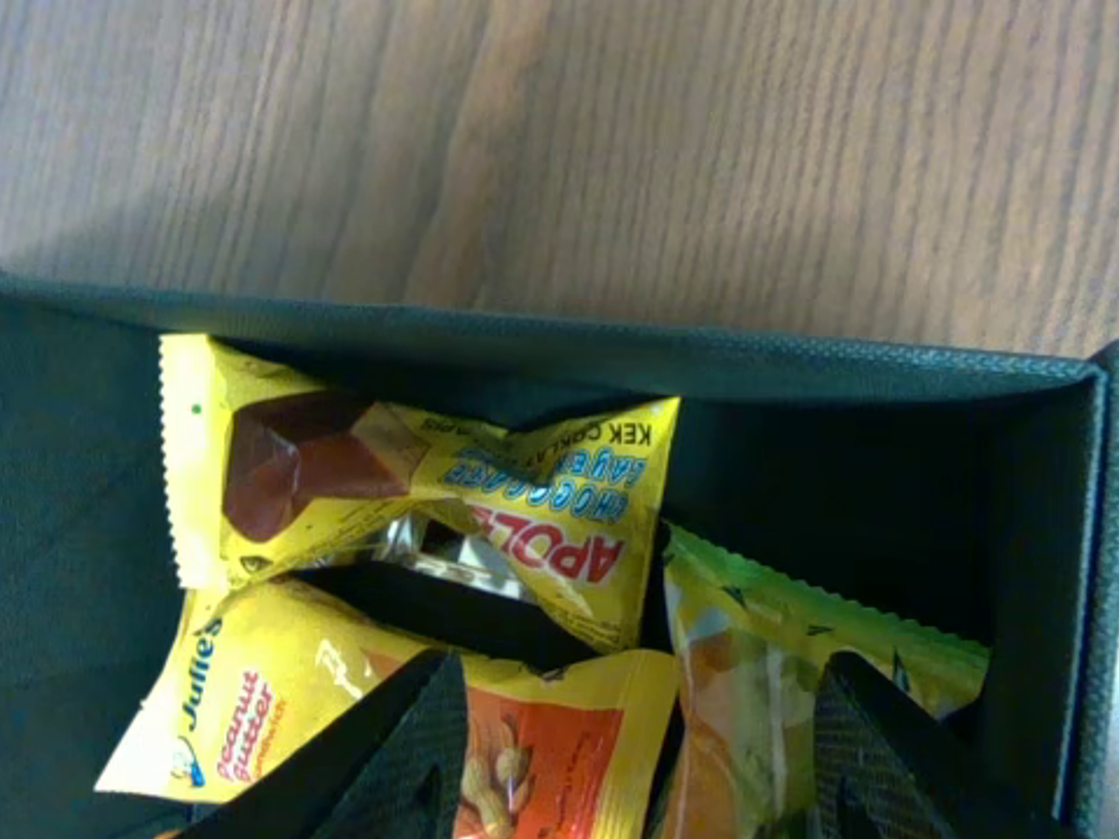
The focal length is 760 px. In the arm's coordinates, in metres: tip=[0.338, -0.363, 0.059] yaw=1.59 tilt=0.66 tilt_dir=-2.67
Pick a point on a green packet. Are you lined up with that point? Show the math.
Green packet: at (758, 622)
Going straight down, the gripper lands at: (689, 650)
Gap right in the image ≈ 0.011 m
Gap up in the image ≈ 0.005 m
Image right, in the arm's axes = (cos(yaw), sin(yaw)) = (cos(1.59), sin(1.59)) = (-0.019, 1.000)
Image up, in the arm's axes = (-sin(yaw), cos(yaw)) = (-1.000, -0.019)
Move = gap right * image right + gap up * image up = 0.011 * (-0.019, 1.000) + 0.005 * (-1.000, -0.019) = (-0.005, 0.011) m
Target = tip + move = (0.338, -0.363) + (-0.005, 0.011) = (0.333, -0.352) m
Distance to move = sqrt((-0.005)^2 + 0.011^2) = 0.012 m
Lined up (within 0.02 m)? 0.012 < 0.02, so yes
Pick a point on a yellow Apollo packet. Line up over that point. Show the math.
Yellow Apollo packet: at (300, 463)
Going straight down, the gripper lands at: (689, 650)
Gap right in the image ≈ -0.073 m
Gap up in the image ≈ 0.031 m
Image right, in the arm's axes = (cos(yaw), sin(yaw)) = (cos(1.59), sin(1.59)) = (-0.019, 1.000)
Image up, in the arm's axes = (-sin(yaw), cos(yaw)) = (-1.000, -0.019)
Move = gap right * image right + gap up * image up = -0.073 * (-0.019, 1.000) + 0.031 * (-1.000, -0.019) = (-0.030, -0.074) m
Target = tip + move = (0.338, -0.363) + (-0.030, -0.074) = (0.308, -0.437) m
Distance to move = sqrt((-0.030)^2 + (-0.074)^2) = 0.080 m
Lined up to begin with (within 0.02 m)? 0.080 >= 0.02, so no
